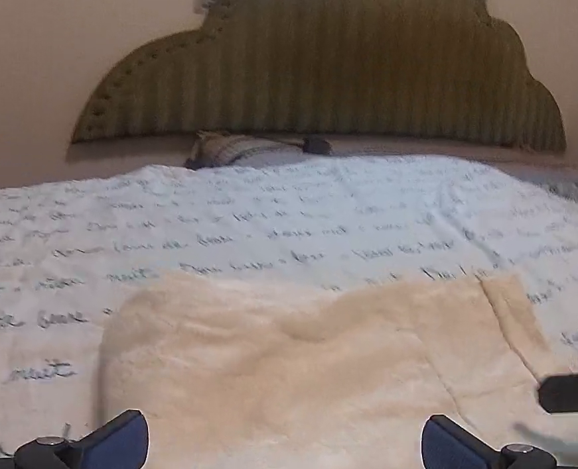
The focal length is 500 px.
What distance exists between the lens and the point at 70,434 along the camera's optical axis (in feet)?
0.683

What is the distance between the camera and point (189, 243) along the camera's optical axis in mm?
471

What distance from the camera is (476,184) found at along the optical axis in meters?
0.812

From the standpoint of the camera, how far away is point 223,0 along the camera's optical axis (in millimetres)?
1420

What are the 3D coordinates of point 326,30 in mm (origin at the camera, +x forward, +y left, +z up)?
(1569, -125, 694)

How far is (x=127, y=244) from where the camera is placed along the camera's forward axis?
1.508 feet

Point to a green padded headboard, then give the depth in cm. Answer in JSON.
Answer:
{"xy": [324, 77], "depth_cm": 161.8}

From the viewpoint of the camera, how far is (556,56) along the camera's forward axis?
6.657 ft

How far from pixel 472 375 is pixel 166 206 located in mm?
421

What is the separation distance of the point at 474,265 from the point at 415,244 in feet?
0.233

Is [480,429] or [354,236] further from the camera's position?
[354,236]

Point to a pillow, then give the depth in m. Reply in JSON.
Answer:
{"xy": [238, 150], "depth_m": 1.279}

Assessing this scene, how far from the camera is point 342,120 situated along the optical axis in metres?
1.691

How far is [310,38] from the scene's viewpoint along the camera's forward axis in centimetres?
155.6

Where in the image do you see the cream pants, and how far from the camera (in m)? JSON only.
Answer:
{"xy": [298, 382], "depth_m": 0.225}

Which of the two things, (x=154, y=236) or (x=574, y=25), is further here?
(x=574, y=25)

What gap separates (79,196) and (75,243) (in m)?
0.199

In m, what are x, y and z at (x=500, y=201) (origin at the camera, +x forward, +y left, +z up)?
(0.716, -0.325, 0.058)

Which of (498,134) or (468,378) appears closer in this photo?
(468,378)

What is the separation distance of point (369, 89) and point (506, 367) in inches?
61.03
